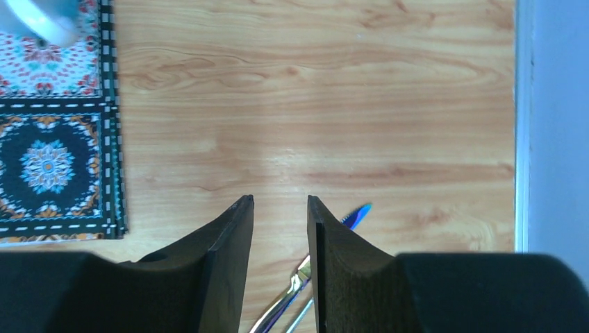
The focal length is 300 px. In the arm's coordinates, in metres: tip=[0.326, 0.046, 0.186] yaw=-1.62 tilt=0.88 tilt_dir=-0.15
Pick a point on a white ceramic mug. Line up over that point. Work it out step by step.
White ceramic mug: at (44, 19)
Where the gripper would land: (267, 184)
Offset right in the picture ≈ -0.163 m
Offset up in the picture ≈ 0.123 m
Picture right, in the arm's axes = (cos(yaw), sin(yaw)) = (cos(-1.62), sin(-1.62)) = (-0.049, -0.999)
Picture up, in the arm's axes = (-sin(yaw), cos(yaw)) = (0.999, -0.049)
Move = offset right × picture right + offset up × picture up = -0.163 × (-0.049, -0.999) + 0.123 × (0.999, -0.049) = (0.131, 0.157) m
New position = tip + move = (0.326, 0.046) + (0.131, 0.157) = (0.457, 0.203) m
Distance to move = √(0.131² + 0.157²) = 0.204 m
Lined up before moving (within 0.02 m)? 0.204 ≥ 0.02, so no
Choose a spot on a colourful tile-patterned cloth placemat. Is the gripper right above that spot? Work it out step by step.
Colourful tile-patterned cloth placemat: at (62, 184)
Where the gripper would land: (267, 184)
Offset right in the picture ≈ -0.199 m
Offset up in the picture ≈ 0.001 m
Picture right, in the arm's axes = (cos(yaw), sin(yaw)) = (cos(-1.62), sin(-1.62)) = (-0.049, -0.999)
Picture up, in the arm's axes = (-sin(yaw), cos(yaw)) = (0.999, -0.049)
Move = offset right × picture right + offset up × picture up = -0.199 × (-0.049, -0.999) + 0.001 × (0.999, -0.049) = (0.011, 0.199) m
New position = tip + move = (0.326, 0.046) + (0.011, 0.199) = (0.337, 0.245) m
Distance to move = √(0.011² + 0.199²) = 0.199 m
Lined up (within 0.02 m)? 0.199 ≥ 0.02, so no
